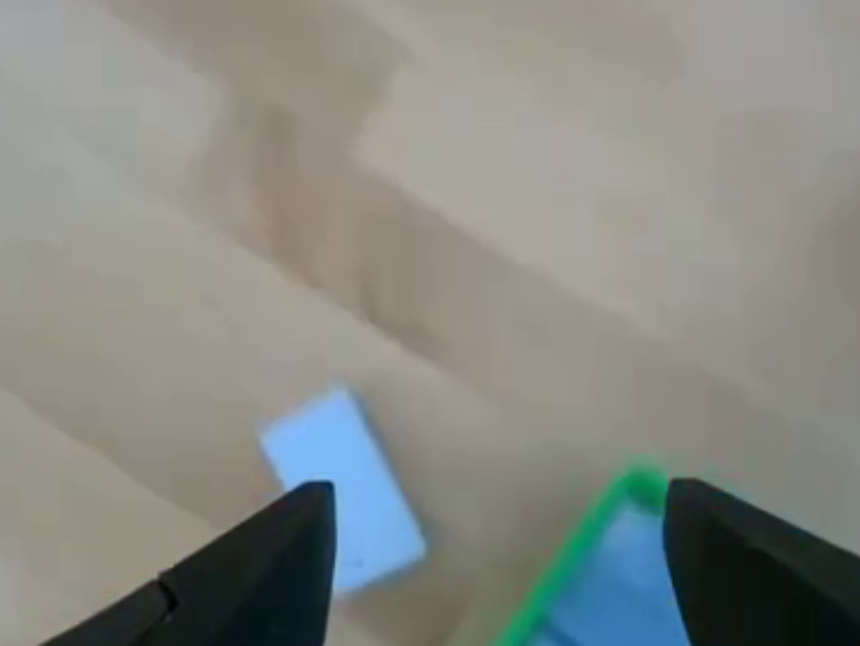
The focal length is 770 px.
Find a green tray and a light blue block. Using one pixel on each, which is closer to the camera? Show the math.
Green tray: at (637, 490), depth ≈ 21.6 cm
Light blue block: at (314, 442), depth ≈ 26.2 cm
Compare the depths: 21.6 < 26.2
Closer: green tray
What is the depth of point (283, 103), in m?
0.28
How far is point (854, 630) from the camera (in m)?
0.07
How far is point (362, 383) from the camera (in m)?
0.28
